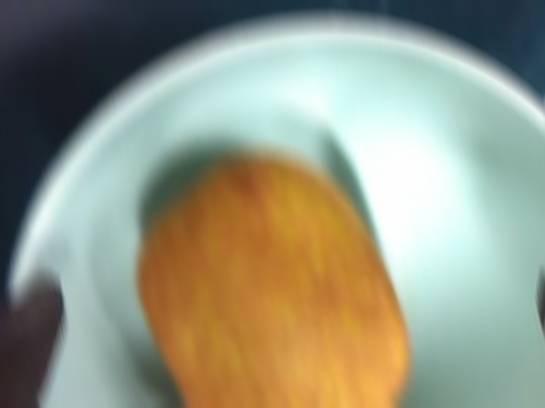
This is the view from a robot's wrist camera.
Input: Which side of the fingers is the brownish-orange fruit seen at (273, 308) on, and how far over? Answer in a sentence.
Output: It comes to 0.8 cm left.
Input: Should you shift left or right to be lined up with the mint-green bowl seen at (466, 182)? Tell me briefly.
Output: Right!
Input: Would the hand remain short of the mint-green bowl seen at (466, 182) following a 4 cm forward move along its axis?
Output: yes
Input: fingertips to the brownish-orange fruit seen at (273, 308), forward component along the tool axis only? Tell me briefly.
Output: Still 1.2 cm.
